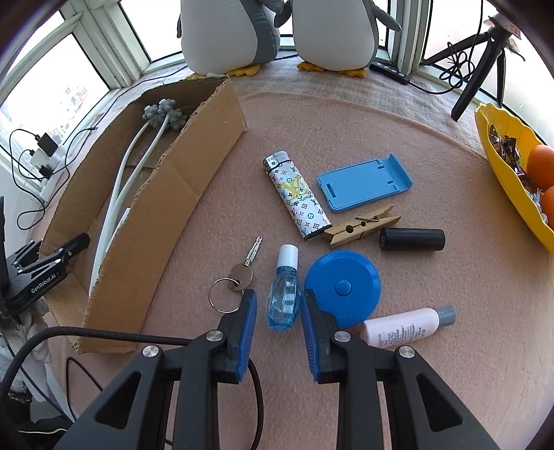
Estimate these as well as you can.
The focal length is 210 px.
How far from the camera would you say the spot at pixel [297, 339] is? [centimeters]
13.1 cm
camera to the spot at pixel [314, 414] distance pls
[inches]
4.3 in
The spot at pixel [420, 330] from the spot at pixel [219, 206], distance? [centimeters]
17.8 cm
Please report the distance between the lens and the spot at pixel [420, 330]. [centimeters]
10.3 cm
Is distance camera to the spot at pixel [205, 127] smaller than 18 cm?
yes
